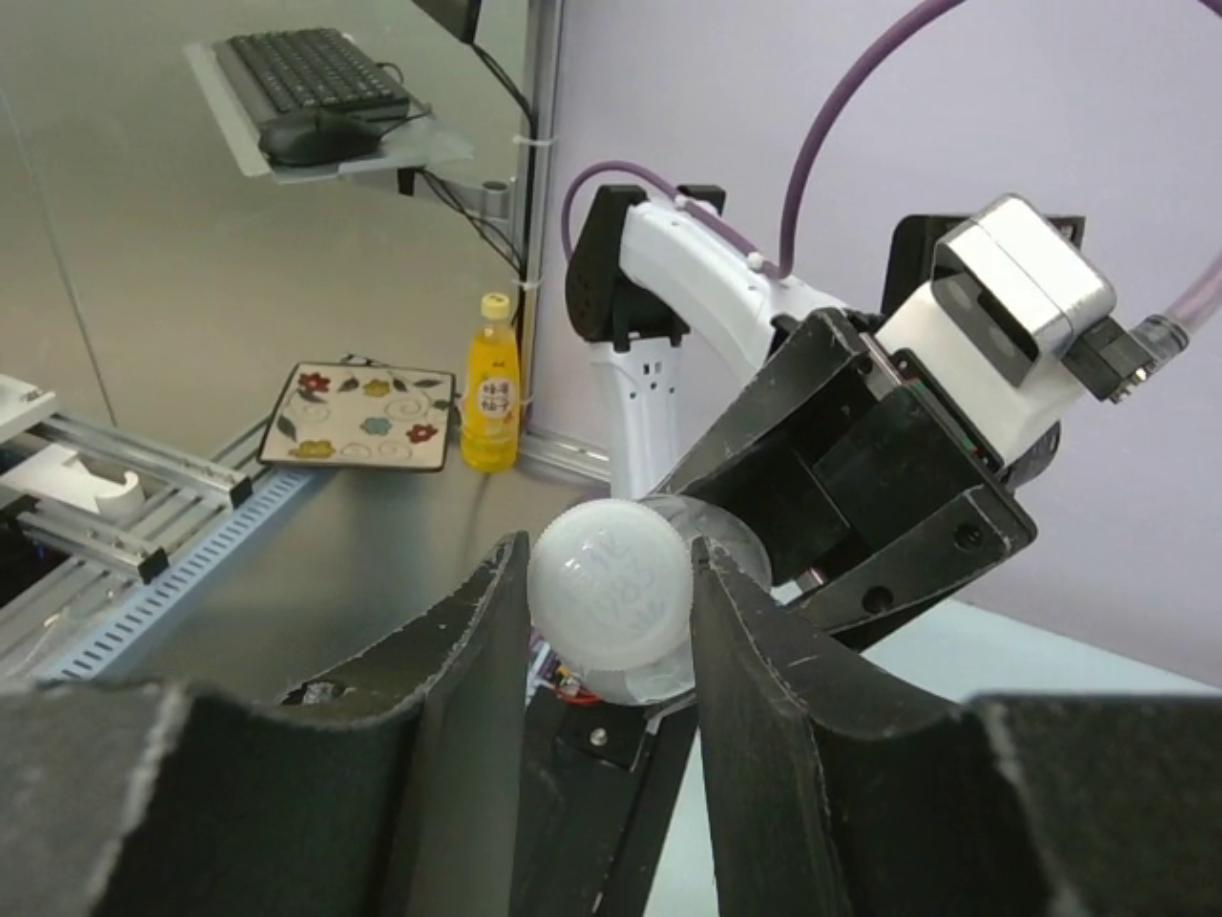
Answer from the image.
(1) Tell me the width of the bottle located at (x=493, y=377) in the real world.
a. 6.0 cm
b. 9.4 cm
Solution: a
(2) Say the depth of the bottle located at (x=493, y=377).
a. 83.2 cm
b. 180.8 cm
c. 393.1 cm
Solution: a
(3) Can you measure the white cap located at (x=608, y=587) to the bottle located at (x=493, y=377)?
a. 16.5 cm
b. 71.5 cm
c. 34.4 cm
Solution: b
